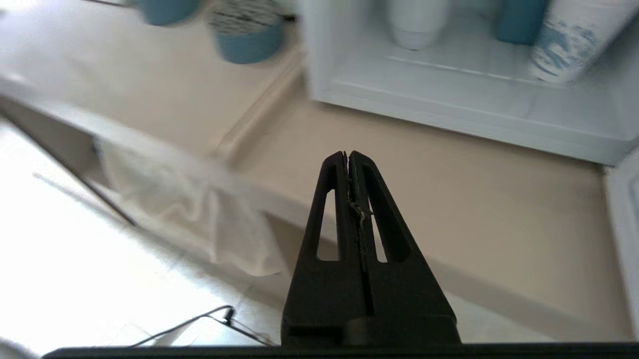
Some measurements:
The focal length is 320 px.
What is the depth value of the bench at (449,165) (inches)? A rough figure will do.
About 15in
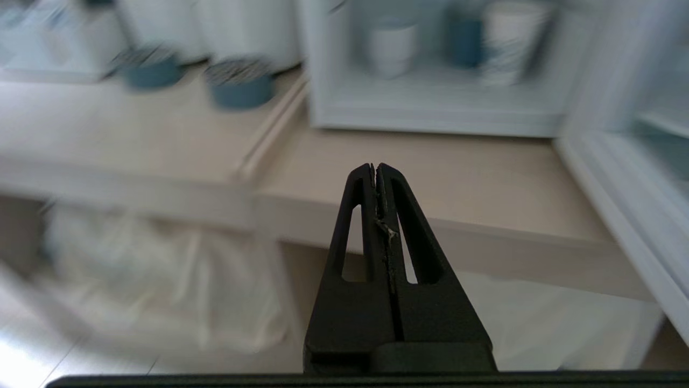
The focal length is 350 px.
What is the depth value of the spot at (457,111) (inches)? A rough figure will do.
About 19in
